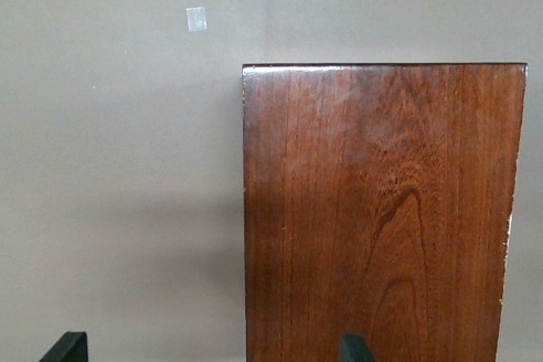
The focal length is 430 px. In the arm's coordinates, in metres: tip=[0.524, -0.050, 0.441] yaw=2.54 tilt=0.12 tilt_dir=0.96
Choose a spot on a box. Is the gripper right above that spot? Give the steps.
Box: at (382, 233)
Where the gripper would land: (234, 160)
Offset right in the image: about 0.142 m
Offset up in the image: about -0.039 m
Image right, in the arm's axes = (cos(yaw), sin(yaw)) = (cos(2.54), sin(2.54)) = (-0.824, 0.566)
Image up, in the arm's axes = (-sin(yaw), cos(yaw)) = (-0.566, -0.824)
Move = offset right * image right + offset up * image up = 0.142 * (-0.824, 0.566) + (-0.039) * (-0.566, -0.824) = (-0.095, 0.113) m
Goal = tip + move = (0.524, -0.050) + (-0.095, 0.113) = (0.429, 0.063) m
Length of the move = sqrt((-0.095)^2 + 0.113^2) = 0.148 m
Lined up (within 0.02 m)? 0.148 >= 0.02, so no
